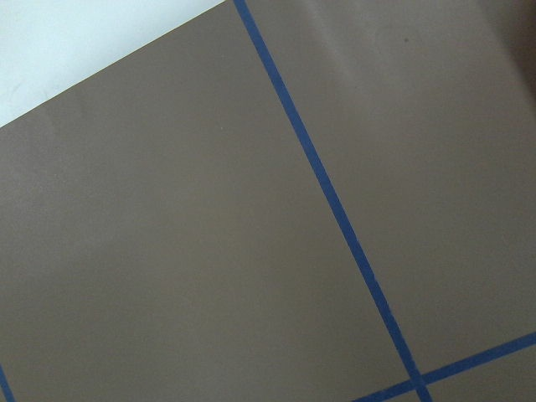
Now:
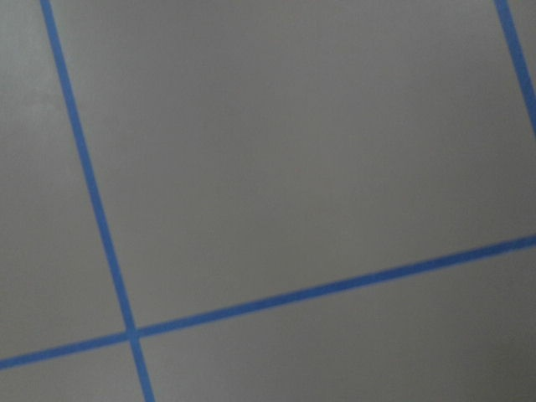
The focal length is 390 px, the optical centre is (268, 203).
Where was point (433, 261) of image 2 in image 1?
out of view
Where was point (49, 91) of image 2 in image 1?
out of view
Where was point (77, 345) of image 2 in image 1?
out of view
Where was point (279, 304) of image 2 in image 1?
out of view
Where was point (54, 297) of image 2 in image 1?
out of view
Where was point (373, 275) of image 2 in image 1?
out of view
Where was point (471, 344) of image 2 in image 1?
out of view
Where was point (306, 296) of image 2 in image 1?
out of view
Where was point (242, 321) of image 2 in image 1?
out of view
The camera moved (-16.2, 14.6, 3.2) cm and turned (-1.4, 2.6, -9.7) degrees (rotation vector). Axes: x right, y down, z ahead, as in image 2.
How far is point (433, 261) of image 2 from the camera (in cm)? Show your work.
In image 1: out of view, so can't triangulate
Depth by eye ≈ 34.5 cm
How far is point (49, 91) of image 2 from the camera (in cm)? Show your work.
In image 1: out of view, so can't triangulate
Depth by eye ≈ 38.5 cm
